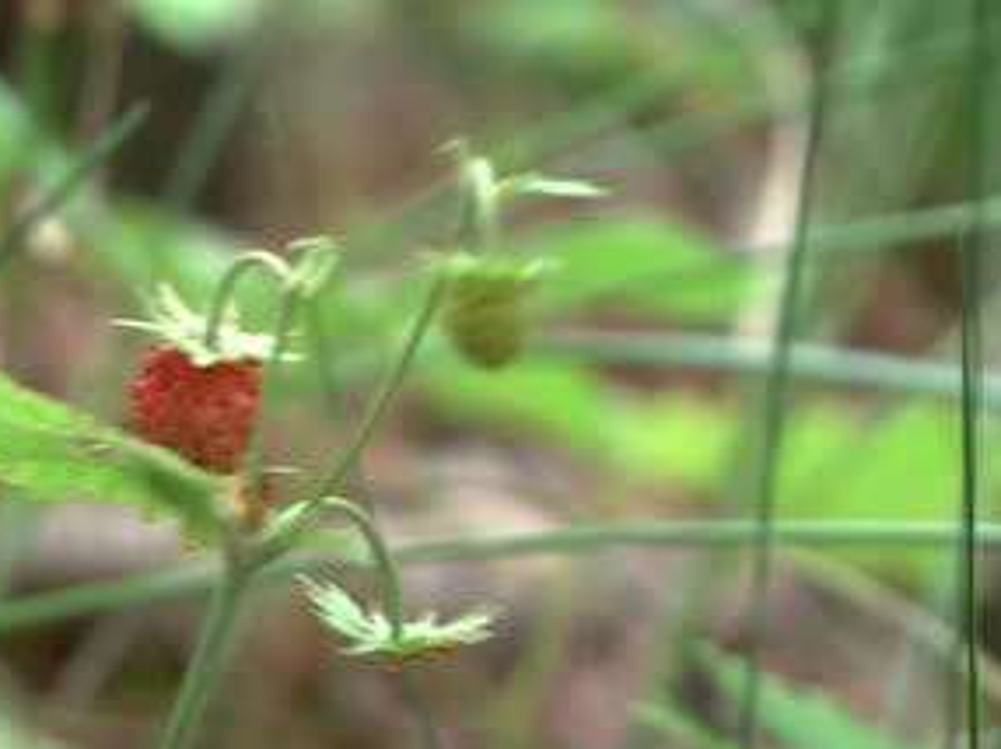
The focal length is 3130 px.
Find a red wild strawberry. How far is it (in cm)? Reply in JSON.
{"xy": [197, 407], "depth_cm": 26.0}
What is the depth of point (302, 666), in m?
0.476
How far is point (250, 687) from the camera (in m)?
0.455
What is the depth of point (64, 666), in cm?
47.3
